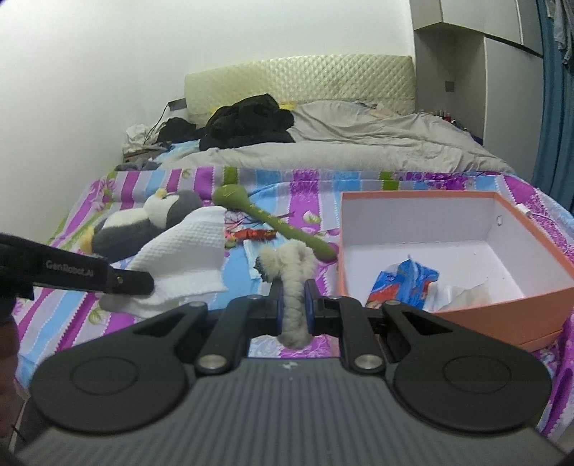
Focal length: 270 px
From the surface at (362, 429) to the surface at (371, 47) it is 7.5 ft.
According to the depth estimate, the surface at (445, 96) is 5.8 ft from the camera.
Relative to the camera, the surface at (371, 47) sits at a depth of 5.6 ft.
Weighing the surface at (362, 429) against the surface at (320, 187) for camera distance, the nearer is the surface at (362, 429).
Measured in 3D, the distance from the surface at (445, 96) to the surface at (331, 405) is 7.9 ft.
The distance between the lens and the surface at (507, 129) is 4.7 ft.
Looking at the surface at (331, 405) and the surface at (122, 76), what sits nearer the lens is the surface at (331, 405).
